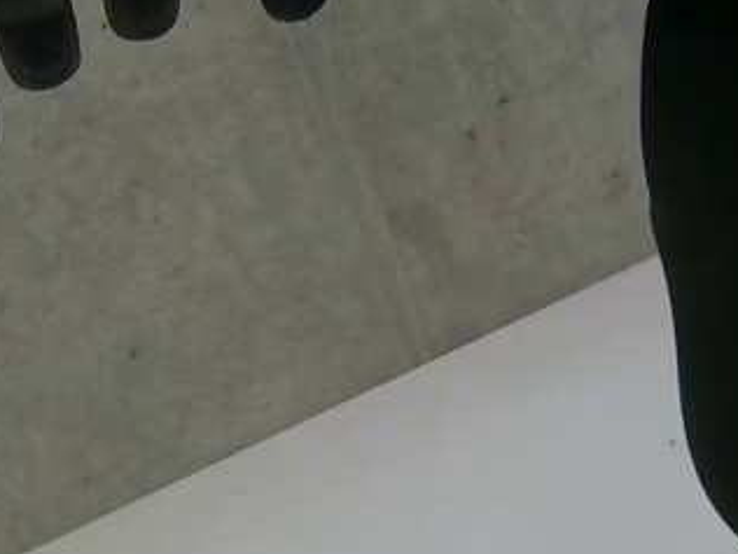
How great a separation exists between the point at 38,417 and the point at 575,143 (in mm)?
475

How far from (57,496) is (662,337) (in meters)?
0.431

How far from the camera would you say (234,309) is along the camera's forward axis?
2.229ft

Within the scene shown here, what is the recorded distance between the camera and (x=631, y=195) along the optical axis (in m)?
0.797

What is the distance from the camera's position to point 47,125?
0.633 m

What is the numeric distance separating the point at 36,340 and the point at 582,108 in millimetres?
468

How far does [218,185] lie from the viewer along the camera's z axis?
0.674 meters

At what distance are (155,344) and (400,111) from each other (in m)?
0.258

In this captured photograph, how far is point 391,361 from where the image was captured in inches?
28.40

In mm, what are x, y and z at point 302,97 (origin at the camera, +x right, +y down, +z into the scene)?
(-50, -132, 694)

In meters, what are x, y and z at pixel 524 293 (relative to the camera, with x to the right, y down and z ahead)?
(0.126, 0.015, 0.760)

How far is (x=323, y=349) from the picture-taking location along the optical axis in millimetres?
703

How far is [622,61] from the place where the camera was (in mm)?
788

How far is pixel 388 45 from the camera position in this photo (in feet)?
2.351

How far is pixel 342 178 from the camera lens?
706 mm

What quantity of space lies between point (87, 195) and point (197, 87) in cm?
11.0

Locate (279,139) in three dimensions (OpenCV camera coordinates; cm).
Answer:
(-6.7, -10.1, 68.9)

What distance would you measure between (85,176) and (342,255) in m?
0.197
